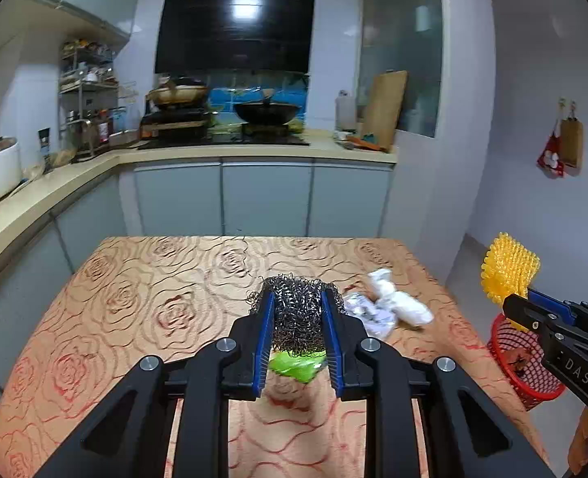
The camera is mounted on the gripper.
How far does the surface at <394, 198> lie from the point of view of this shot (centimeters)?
Depth: 107.4 cm.

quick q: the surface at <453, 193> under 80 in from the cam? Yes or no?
yes

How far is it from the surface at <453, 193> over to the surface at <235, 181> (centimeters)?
I'd say 88.6 cm.

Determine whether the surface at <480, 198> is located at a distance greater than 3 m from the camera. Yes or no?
no

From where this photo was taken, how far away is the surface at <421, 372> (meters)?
The depth is 0.067 m.

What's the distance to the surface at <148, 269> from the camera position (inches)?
Estimated at 14.6 in.

